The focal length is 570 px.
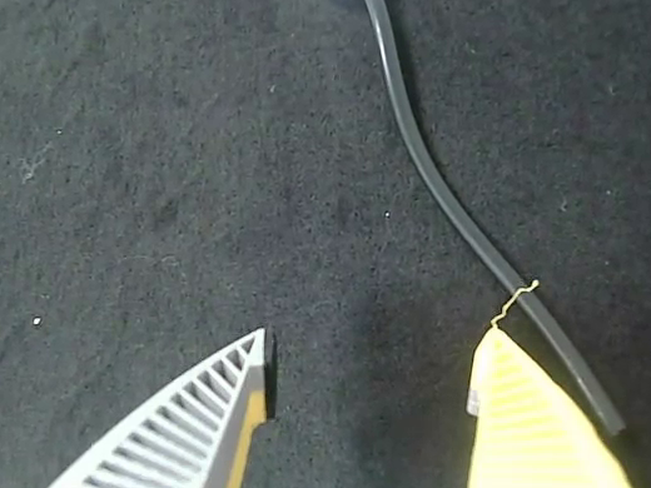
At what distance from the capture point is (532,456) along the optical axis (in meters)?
0.084

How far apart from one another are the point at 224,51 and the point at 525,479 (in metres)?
0.153

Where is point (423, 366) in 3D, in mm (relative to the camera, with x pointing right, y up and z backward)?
(25, -31, -147)

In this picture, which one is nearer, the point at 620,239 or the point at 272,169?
the point at 620,239

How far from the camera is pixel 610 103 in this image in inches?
5.85

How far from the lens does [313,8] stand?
0.584 feet

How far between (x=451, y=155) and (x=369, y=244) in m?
0.032

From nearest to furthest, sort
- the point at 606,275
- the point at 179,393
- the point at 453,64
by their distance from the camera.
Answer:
the point at 179,393 → the point at 606,275 → the point at 453,64

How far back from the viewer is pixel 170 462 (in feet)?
0.292

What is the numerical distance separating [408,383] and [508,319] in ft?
0.098

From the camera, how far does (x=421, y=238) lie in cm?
15.4

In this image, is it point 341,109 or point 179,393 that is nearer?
point 179,393

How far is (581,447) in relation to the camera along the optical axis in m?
0.084

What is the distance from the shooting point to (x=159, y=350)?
0.169 meters

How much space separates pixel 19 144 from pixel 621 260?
0.194 metres

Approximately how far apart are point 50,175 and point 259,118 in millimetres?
78

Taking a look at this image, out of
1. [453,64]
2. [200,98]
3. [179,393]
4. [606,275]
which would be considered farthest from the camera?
[200,98]

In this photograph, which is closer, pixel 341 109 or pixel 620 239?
pixel 620 239

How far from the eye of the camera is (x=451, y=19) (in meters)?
0.165

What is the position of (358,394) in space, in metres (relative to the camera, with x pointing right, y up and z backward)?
(0.009, -0.040, -0.150)

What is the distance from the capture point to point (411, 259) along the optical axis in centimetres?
15.4

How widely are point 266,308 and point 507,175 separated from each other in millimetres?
75

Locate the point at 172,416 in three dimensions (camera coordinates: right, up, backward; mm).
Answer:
(-27, -31, -100)
